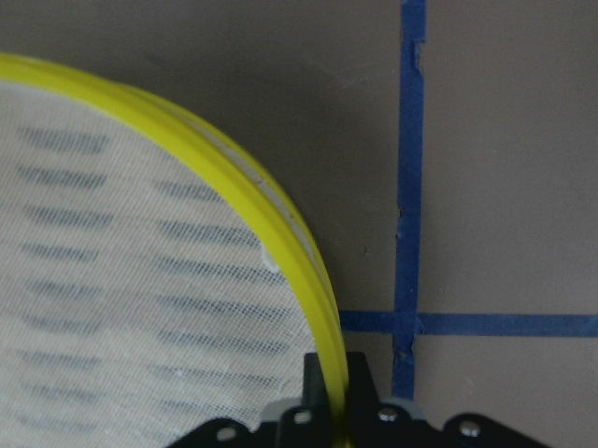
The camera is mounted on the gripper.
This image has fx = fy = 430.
Q: Depth estimate for the surface at column 545, row 390, please. Measure in inches.
A: 7.5
Q: Distance from camera: which is greater, the surface at column 548, row 256 or the surface at column 54, row 141?
A: surface at column 548, row 256
Q: Need depth of the surface at column 126, row 172 from the camera. Measure in inches.
A: 6.0
Q: how far the surface at column 126, row 172 from the surface at column 195, row 370
Measure in inches.
A: 3.1
